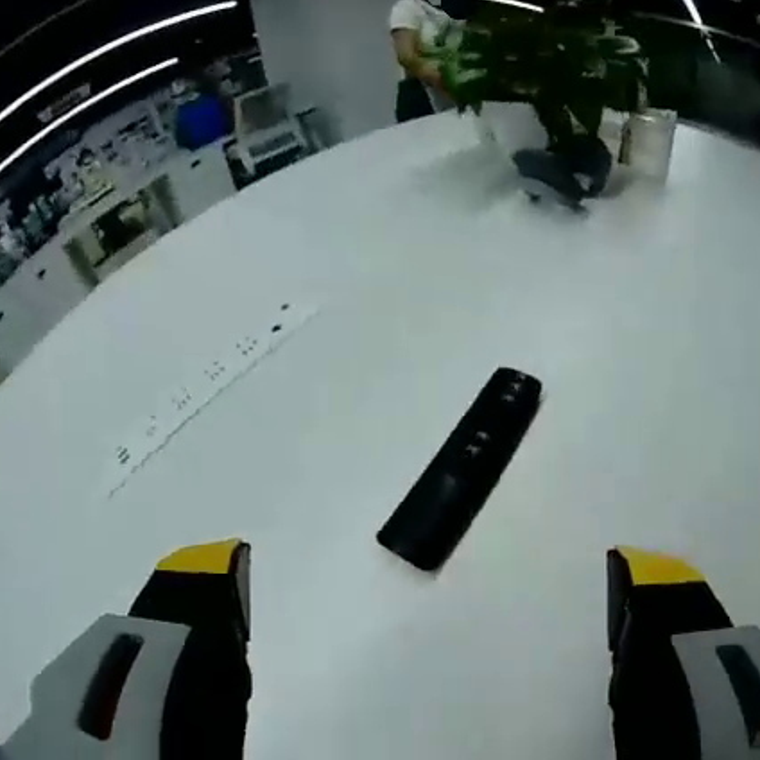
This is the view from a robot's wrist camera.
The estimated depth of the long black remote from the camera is 20.1 cm.
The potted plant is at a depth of 39.1 cm.
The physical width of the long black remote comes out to 4.0 cm.
